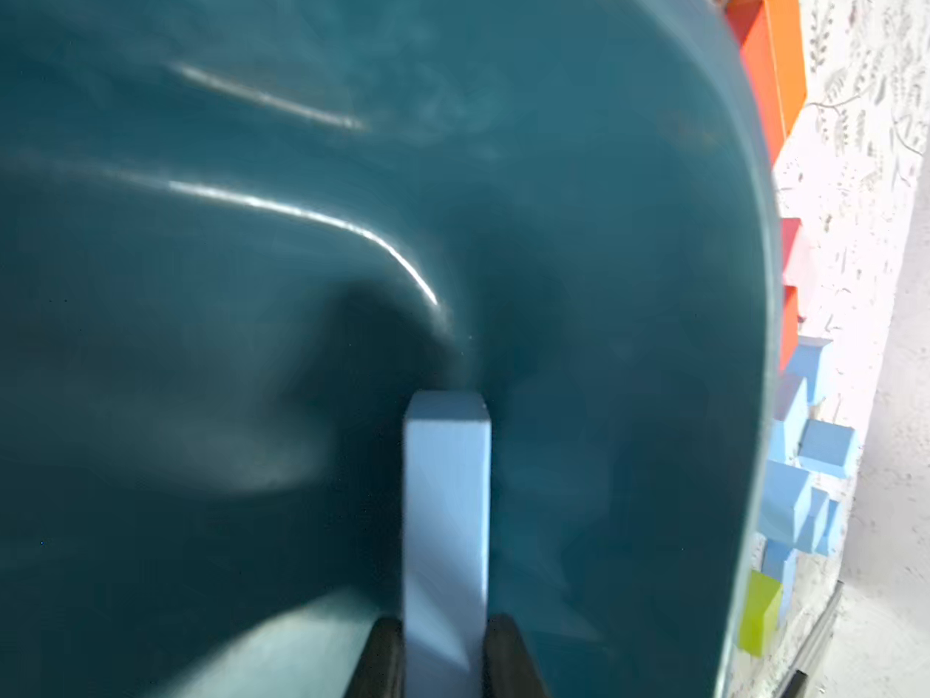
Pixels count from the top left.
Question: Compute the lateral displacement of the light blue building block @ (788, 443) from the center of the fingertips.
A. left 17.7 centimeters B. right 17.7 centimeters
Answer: B.

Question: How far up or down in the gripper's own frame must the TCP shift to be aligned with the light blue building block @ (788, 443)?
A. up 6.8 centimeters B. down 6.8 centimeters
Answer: B.

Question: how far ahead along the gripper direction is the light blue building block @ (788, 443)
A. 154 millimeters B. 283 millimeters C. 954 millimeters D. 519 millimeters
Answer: A.

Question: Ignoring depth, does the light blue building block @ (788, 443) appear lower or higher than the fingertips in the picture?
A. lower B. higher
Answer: B.

